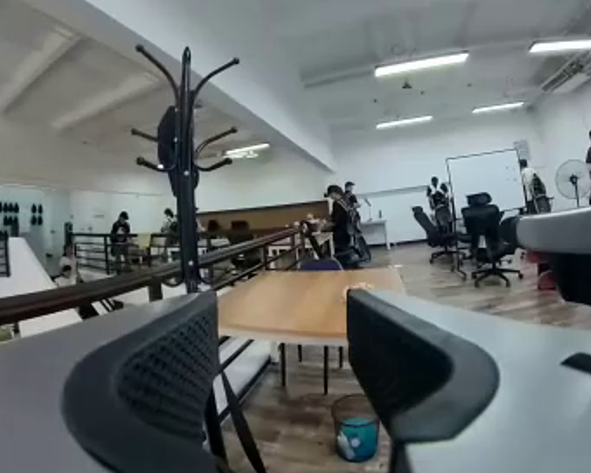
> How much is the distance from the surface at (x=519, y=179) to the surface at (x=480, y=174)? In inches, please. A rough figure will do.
It comes to 25 in.
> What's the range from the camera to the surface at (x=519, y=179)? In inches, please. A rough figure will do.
The camera is 125 in from the surface at (x=519, y=179).
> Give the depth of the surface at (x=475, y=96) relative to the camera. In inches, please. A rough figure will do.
Around 179 in.
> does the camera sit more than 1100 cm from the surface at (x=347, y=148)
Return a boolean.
False
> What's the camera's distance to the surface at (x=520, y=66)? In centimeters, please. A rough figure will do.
Estimated at 347 cm.
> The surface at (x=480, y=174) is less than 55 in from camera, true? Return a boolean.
False
